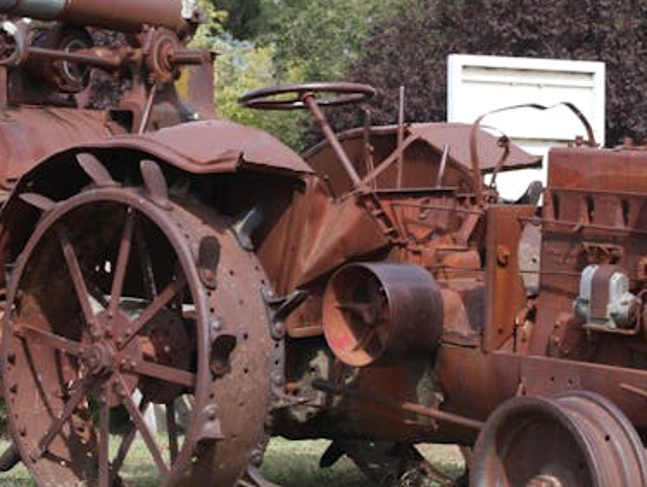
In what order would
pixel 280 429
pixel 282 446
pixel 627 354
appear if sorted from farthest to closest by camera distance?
pixel 282 446, pixel 280 429, pixel 627 354

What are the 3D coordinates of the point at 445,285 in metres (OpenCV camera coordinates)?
(0.50, 0.17, 7.33)

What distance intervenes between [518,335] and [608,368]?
0.65 metres

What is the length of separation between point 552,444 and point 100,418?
2.03 m

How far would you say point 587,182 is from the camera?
6.64m

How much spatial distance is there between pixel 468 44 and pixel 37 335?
49.5 feet

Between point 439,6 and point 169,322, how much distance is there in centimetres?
1540

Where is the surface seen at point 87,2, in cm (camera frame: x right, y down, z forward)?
(-147, -149, 1113)

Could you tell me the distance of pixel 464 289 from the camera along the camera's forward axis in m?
7.26

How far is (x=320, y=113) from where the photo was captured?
7539 mm

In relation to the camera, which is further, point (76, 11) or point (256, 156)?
point (76, 11)

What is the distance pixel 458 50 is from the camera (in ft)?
72.1

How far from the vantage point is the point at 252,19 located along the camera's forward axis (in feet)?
136

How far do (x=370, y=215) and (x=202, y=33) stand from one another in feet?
65.7

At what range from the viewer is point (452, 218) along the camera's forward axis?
768cm

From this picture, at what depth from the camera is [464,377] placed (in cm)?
704

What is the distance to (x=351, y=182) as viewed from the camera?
8434mm

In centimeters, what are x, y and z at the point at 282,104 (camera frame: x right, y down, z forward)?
(-18, -62, 793)

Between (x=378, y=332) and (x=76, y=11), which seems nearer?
(x=378, y=332)

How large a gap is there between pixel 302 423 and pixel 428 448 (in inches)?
83.7

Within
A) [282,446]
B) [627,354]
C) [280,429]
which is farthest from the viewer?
[282,446]

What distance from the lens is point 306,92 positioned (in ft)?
24.6
